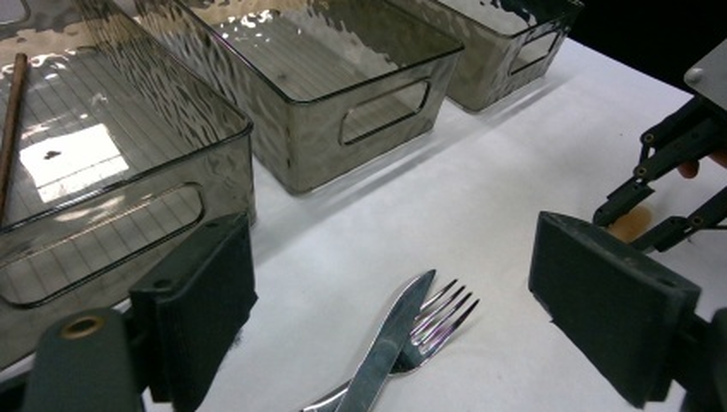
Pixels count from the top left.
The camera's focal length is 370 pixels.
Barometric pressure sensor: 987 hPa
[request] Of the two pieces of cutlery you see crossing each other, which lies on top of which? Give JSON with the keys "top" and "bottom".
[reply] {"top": "knife", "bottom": "fork"}
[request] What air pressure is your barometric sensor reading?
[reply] My barometric sensor is reading 987 hPa.
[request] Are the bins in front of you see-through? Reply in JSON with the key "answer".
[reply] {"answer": "yes"}
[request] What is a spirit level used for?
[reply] A spirit level is used to check whether a surface is perfectly horizontal or vertical.
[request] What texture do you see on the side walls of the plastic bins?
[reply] A wavy, rippled texture
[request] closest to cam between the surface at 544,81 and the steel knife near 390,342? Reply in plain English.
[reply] Between the surface at 544,81 and the steel knife near 390,342, the one that comes first in depth is the steel knife near 390,342.
